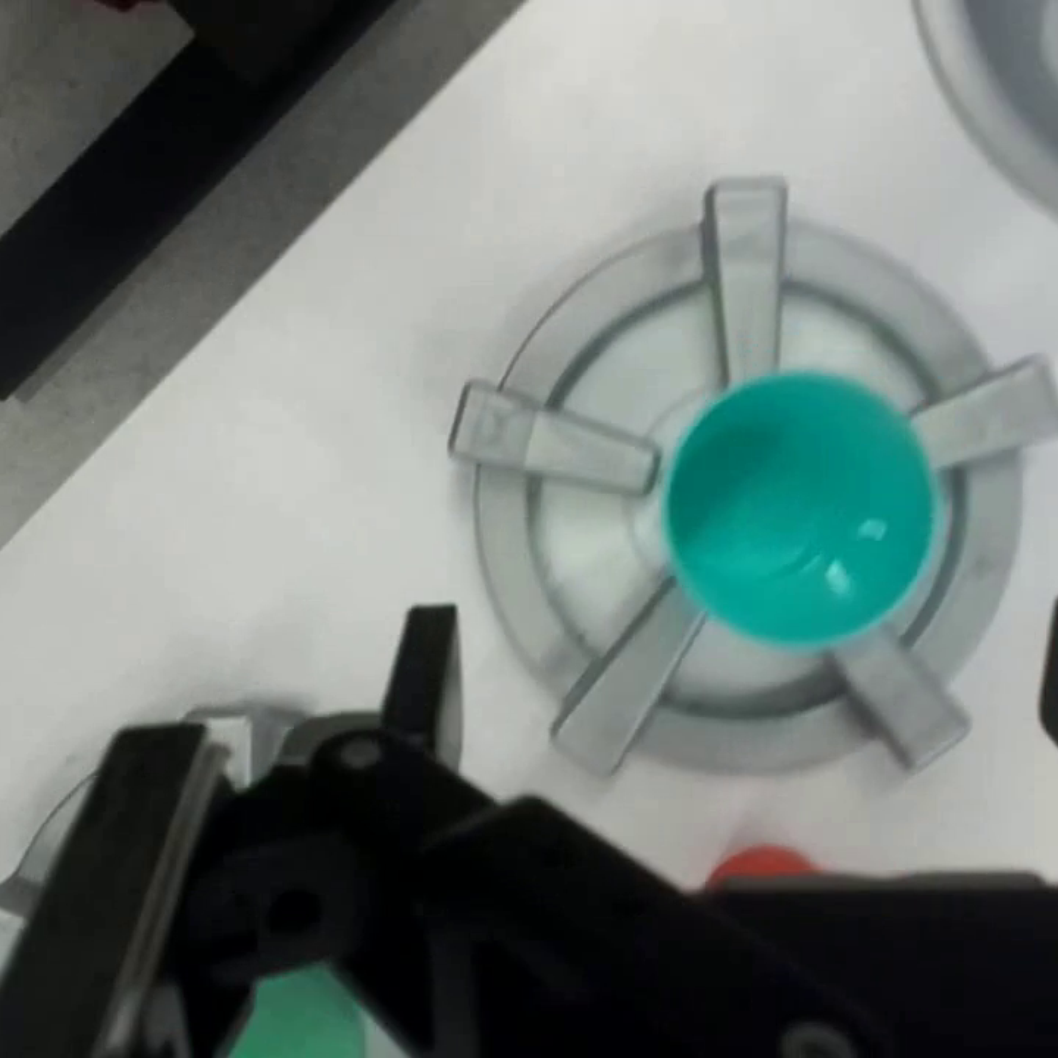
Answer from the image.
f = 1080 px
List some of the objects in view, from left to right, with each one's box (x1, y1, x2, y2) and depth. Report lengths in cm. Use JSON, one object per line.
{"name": "gray plastic part", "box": [448, 381, 660, 495], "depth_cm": 24.7}
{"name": "gray plastic part", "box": [553, 577, 705, 774], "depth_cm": 25.7}
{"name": "gray plastic part", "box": [701, 178, 788, 385], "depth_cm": 24.7}
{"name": "red round object", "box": [705, 845, 818, 888], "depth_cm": 27.0}
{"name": "gray plastic part", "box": [833, 627, 970, 771], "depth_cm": 24.6}

